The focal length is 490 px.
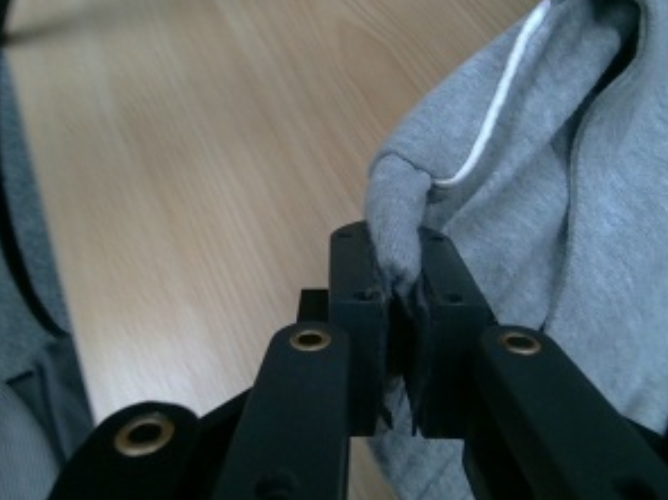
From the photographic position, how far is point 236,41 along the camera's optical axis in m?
0.219

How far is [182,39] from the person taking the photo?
0.721ft

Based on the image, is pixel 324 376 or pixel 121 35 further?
pixel 121 35

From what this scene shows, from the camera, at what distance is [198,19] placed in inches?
8.90

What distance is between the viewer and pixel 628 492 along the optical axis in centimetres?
4.8

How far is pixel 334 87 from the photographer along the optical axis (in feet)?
0.676

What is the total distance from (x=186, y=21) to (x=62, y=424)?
0.187 metres

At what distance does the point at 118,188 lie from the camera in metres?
0.183

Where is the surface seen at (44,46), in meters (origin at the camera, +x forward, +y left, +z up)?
(0.218, 0.128, 0.090)

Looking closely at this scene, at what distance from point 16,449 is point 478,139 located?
0.212m

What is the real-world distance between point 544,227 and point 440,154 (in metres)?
0.041

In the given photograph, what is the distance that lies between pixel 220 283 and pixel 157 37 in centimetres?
12.7

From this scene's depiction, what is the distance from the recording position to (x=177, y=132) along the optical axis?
0.641 ft

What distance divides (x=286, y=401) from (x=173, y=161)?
0.490 feet

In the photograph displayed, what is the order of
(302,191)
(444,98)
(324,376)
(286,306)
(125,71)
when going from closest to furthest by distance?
(324,376) → (444,98) → (286,306) → (302,191) → (125,71)

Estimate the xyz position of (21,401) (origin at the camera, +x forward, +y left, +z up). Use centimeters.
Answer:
(21.8, 13.7, -6.7)

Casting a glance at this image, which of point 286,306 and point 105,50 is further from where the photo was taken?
point 105,50

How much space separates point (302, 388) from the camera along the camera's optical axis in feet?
0.205

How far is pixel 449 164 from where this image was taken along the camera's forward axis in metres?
0.115

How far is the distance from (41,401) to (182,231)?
0.118 metres

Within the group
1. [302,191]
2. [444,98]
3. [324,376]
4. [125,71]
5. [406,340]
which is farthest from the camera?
[125,71]

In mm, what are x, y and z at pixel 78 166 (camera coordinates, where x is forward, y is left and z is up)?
(188, 97, 32)

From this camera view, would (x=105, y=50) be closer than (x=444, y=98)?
No
